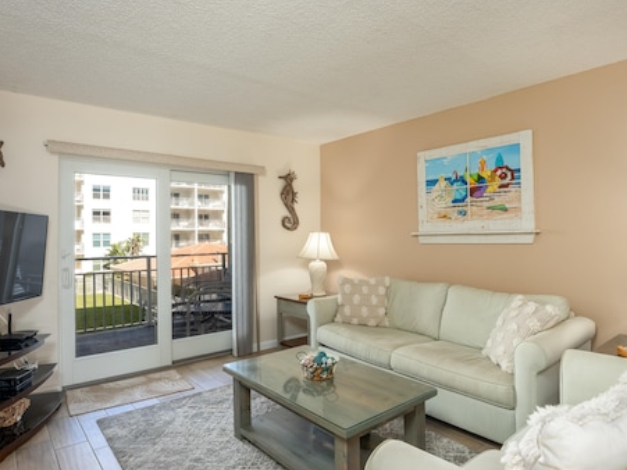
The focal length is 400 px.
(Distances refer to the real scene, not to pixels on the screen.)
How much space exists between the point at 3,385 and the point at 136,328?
1368 millimetres

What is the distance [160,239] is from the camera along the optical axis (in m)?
3.87

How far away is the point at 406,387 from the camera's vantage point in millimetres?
2166

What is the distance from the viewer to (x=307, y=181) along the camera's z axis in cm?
487

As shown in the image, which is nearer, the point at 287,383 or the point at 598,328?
the point at 287,383

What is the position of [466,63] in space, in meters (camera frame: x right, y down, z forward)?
(1.02, -1.13, 2.61)

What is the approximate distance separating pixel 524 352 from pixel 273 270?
2950mm

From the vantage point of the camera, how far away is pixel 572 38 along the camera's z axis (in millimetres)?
2268

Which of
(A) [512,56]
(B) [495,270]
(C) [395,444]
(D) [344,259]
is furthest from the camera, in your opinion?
(D) [344,259]

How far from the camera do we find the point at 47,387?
3297 mm

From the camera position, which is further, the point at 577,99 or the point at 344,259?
the point at 344,259

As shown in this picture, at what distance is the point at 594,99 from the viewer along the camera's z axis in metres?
2.69

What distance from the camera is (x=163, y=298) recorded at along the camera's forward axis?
3896mm

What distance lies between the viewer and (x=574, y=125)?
9.14 feet

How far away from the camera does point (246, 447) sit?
2380 mm

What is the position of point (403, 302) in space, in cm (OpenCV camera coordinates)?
(81, 60, 350)

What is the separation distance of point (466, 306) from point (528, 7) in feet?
6.60

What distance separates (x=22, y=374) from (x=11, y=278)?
666 millimetres

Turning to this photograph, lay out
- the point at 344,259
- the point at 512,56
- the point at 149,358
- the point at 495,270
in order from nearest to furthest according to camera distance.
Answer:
the point at 512,56
the point at 495,270
the point at 149,358
the point at 344,259

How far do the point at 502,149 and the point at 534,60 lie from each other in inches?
29.6

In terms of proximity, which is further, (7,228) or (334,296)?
(334,296)

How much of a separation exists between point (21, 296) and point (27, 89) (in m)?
1.57

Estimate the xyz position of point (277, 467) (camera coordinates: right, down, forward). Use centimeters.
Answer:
(-20, 128, 216)
